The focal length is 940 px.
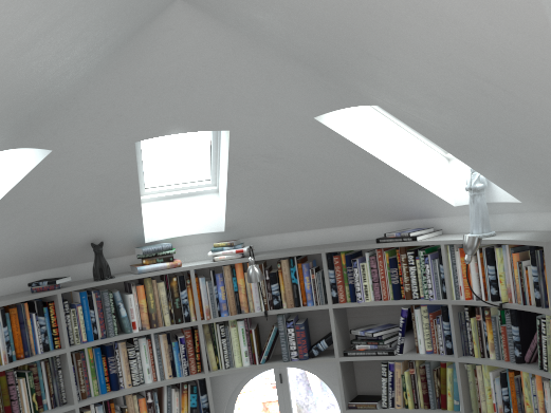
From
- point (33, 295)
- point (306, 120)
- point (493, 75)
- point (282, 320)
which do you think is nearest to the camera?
point (493, 75)

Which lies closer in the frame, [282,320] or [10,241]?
[10,241]

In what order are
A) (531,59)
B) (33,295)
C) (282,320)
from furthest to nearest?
(282,320), (33,295), (531,59)

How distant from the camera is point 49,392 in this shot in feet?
20.3

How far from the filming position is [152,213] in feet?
22.0

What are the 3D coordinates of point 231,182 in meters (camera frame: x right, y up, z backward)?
(-0.29, 0.16, -6.24)

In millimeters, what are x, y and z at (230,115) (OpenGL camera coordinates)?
(-268, 538, -5589)

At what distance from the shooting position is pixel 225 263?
21.6 feet

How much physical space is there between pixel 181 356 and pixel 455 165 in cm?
232

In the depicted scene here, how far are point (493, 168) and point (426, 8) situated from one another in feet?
7.30

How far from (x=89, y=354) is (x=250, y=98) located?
2.18 metres

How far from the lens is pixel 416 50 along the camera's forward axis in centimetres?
373

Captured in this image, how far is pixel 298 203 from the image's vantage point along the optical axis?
6.50 metres

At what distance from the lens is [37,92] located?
158 inches

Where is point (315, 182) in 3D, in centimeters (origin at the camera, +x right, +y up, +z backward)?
(27, 16, -623)

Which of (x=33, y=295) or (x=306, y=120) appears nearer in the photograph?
(x=306, y=120)

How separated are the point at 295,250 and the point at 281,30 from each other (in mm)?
2501

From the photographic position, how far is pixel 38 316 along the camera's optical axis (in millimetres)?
6160

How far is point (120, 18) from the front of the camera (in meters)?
3.89

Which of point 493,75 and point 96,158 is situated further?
point 96,158

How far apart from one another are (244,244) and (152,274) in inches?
30.6

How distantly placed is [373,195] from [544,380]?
1669 mm

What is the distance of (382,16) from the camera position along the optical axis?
3507 millimetres
